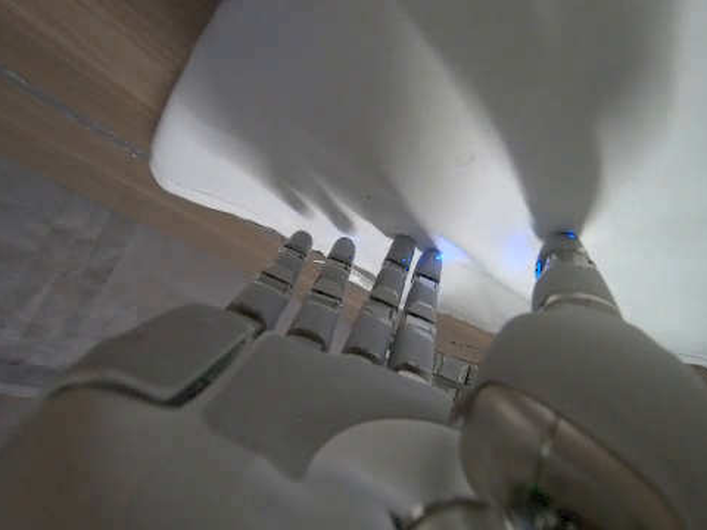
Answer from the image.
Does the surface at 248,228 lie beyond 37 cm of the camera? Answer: No.
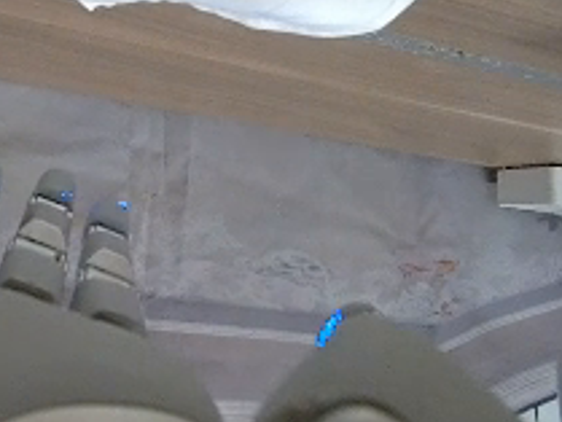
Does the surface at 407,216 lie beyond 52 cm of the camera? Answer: Yes.
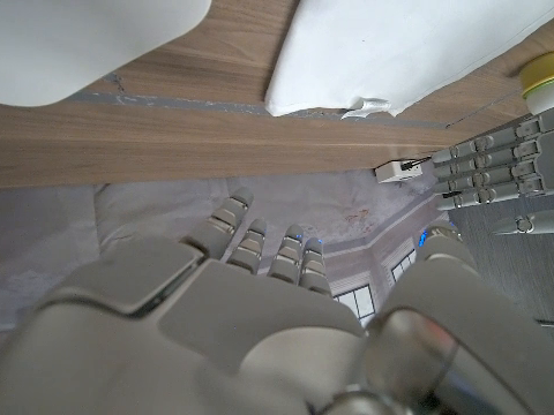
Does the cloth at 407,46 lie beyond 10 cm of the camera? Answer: Yes.
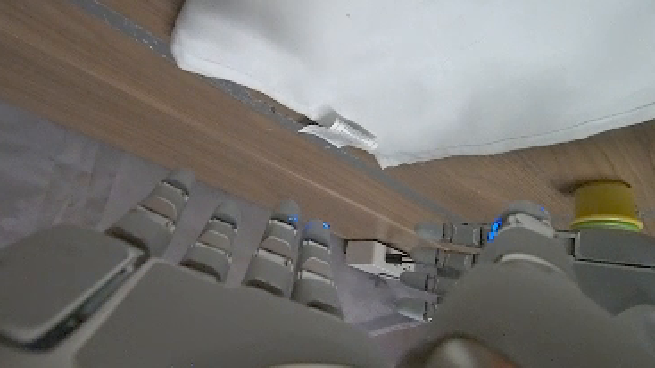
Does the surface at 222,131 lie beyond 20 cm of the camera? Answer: Yes.
